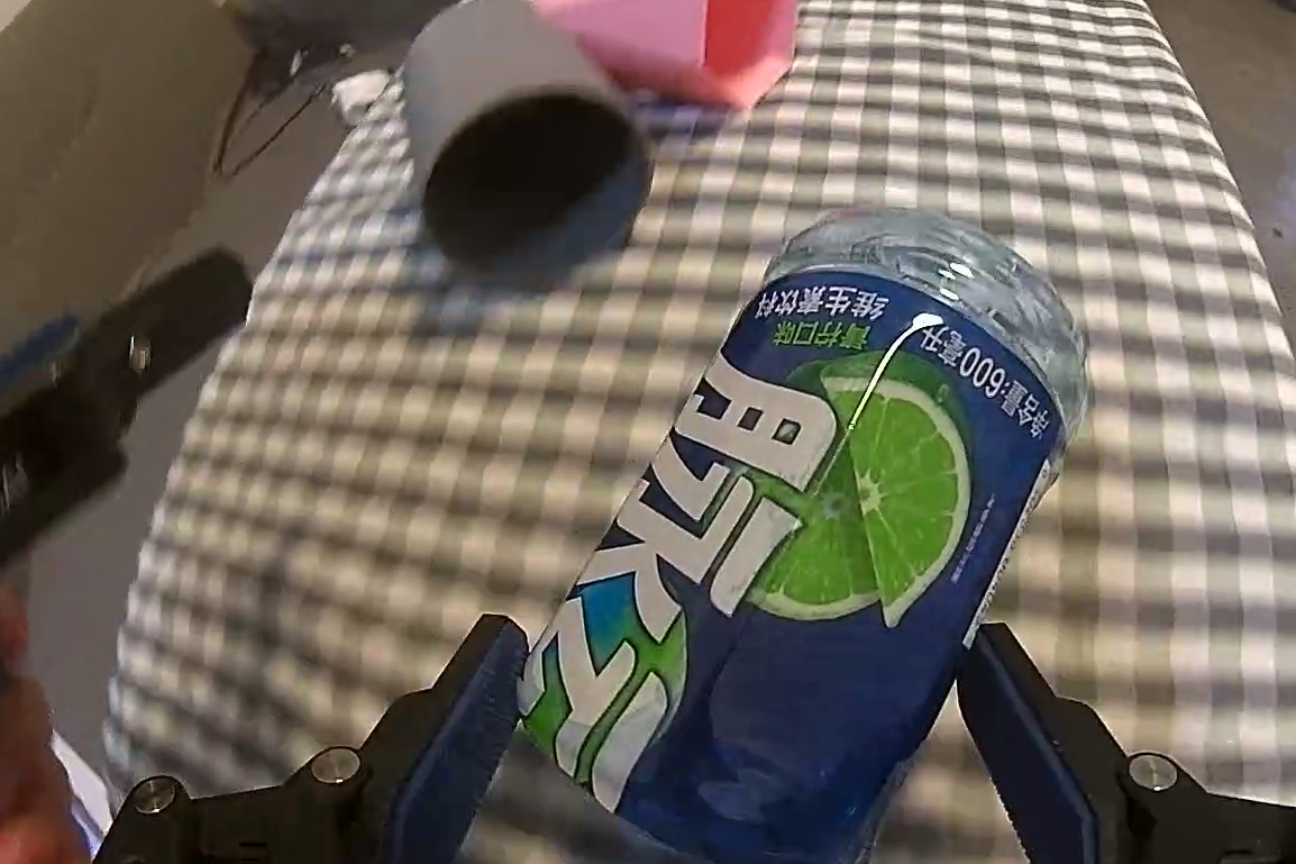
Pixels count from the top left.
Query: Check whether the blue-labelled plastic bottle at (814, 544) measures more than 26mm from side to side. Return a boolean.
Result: true
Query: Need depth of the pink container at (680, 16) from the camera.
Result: 19.9cm
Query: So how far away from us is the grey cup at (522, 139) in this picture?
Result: 22.2cm
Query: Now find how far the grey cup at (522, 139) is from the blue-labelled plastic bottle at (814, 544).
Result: 19.9cm
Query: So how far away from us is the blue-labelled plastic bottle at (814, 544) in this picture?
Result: 9.2cm
